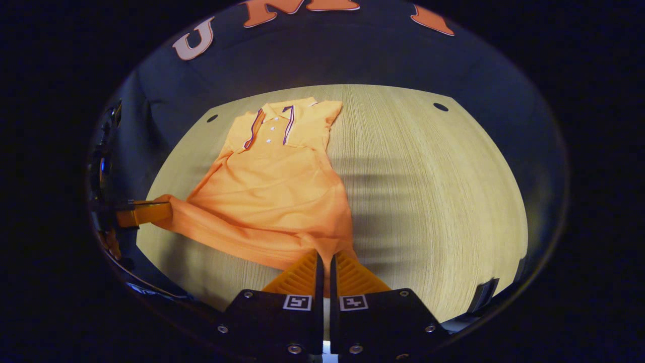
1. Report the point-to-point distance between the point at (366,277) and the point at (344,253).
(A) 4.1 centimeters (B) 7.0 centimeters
(A) 4.1 centimeters
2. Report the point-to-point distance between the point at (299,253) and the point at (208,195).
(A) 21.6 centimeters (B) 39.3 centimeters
(A) 21.6 centimeters
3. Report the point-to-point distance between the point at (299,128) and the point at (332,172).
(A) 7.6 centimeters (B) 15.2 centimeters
(B) 15.2 centimeters
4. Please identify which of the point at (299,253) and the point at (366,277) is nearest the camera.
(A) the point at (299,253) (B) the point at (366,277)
(B) the point at (366,277)
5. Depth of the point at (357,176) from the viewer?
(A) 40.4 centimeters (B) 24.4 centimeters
(B) 24.4 centimeters
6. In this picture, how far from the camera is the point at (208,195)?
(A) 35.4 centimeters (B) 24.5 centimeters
(B) 24.5 centimeters
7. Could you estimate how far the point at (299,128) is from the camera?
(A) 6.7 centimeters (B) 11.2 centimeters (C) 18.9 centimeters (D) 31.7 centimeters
(D) 31.7 centimeters
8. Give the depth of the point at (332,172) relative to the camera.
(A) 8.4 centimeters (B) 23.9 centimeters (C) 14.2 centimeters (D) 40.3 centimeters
(B) 23.9 centimeters
